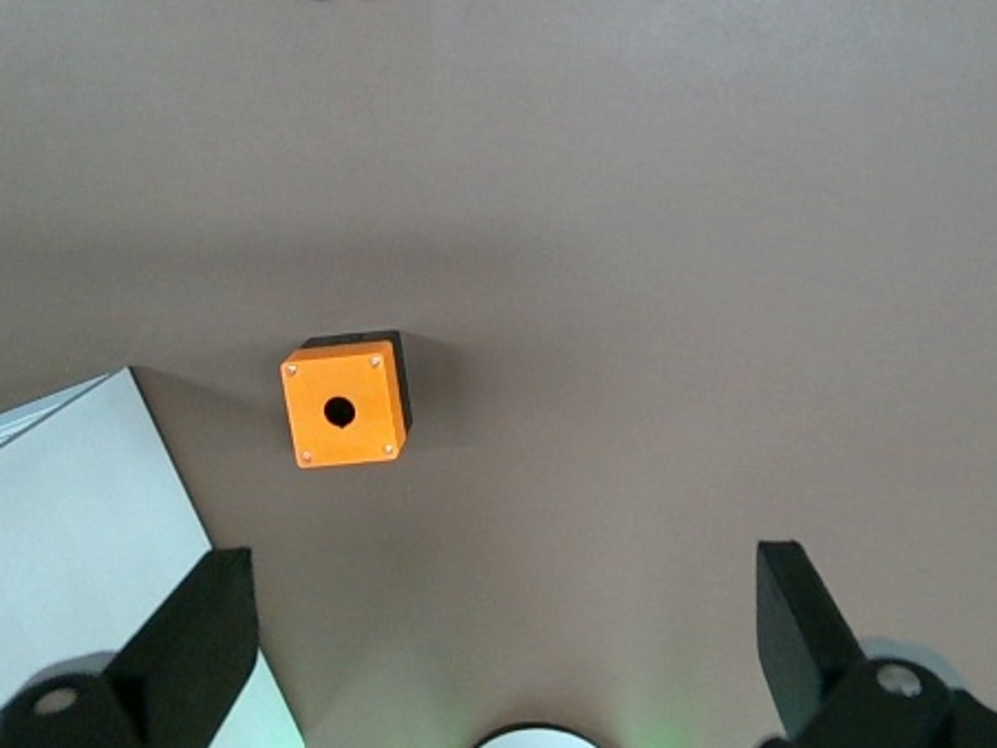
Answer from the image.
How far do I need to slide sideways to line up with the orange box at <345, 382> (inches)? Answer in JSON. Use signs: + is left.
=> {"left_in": 5.3}
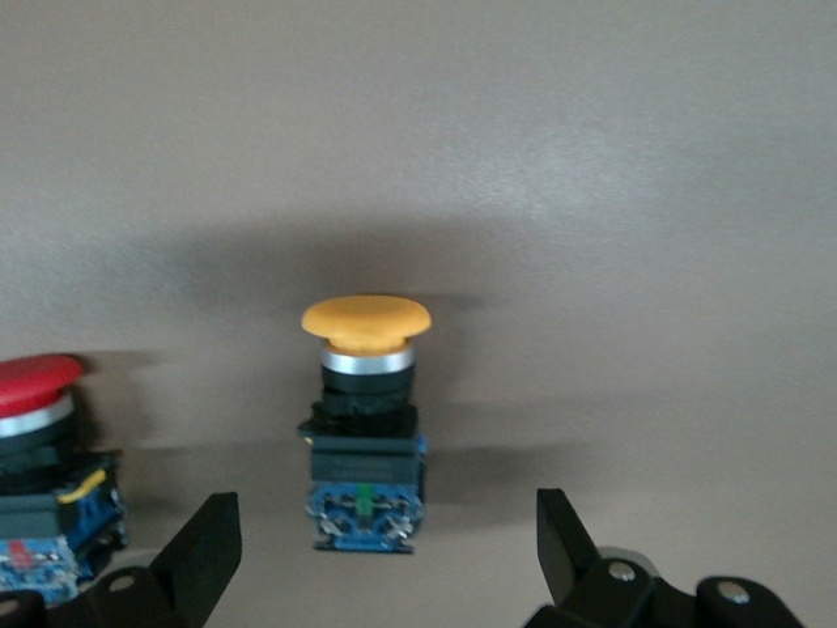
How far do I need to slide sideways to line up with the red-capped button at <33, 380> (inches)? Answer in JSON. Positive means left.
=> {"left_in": 4.5}
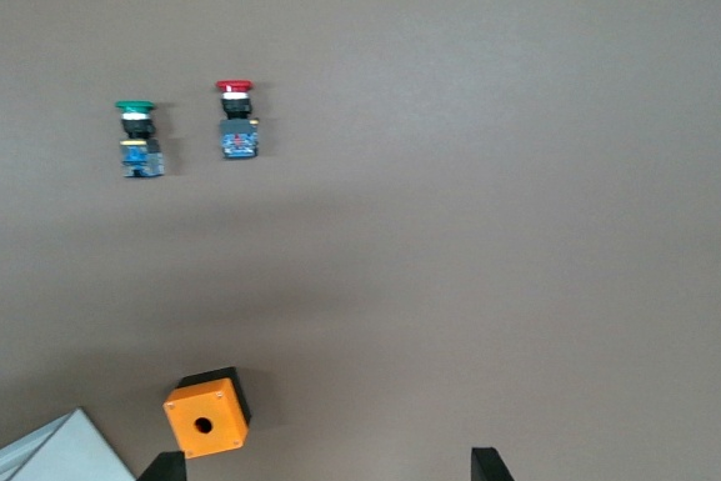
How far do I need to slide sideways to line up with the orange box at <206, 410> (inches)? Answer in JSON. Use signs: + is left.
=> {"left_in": 6.5}
